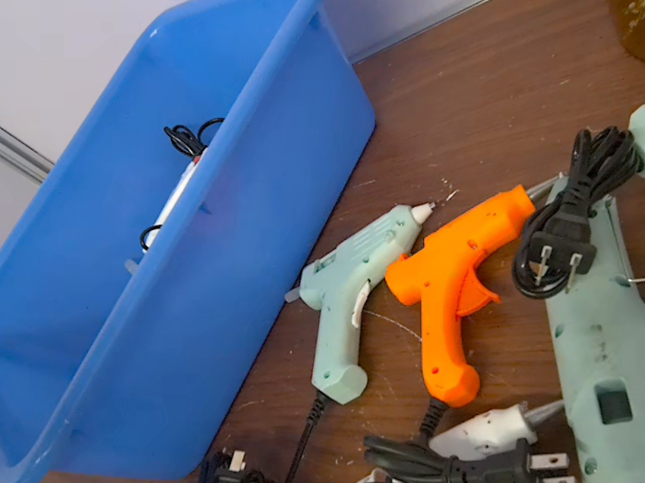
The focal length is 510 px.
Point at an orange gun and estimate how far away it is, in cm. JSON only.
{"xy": [431, 277], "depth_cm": 31.7}
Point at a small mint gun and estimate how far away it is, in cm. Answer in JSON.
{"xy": [339, 280], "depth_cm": 36.6}
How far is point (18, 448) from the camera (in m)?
0.343
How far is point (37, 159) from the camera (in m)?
0.802
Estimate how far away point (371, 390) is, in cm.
33.9
